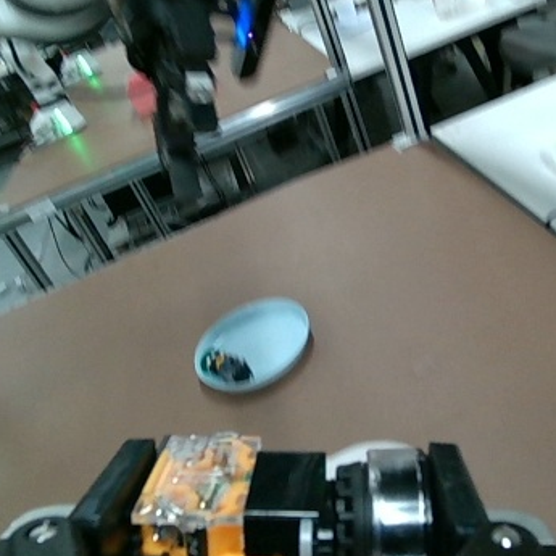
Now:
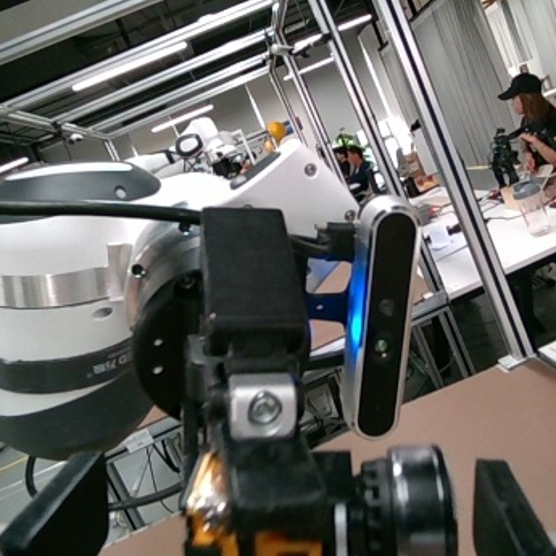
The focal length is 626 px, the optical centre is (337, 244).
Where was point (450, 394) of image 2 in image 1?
[346, 172]
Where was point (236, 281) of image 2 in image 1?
moved
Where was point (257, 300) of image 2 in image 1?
moved
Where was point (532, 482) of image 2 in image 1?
[412, 245]
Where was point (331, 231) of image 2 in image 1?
moved
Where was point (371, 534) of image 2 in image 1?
moved
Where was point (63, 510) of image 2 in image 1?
on the gripper
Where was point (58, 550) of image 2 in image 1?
on the gripper
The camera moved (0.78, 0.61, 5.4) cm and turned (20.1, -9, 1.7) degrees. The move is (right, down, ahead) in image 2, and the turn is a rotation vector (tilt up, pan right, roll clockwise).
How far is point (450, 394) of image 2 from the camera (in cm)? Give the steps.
Same point in image 1: (346, 172)
Lens distortion: small
Without the rotation = (346, 172) rotated by (-20.1, 9, -1.7) degrees = (449, 394)
Disparity in x = 449 − 450 = -1 px, too small to triangulate
Estimated depth ≈ 128.6 cm
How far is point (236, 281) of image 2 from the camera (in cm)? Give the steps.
Same point in image 1: it moved, so can't triangulate
Estimated depth ≈ 21.3 cm
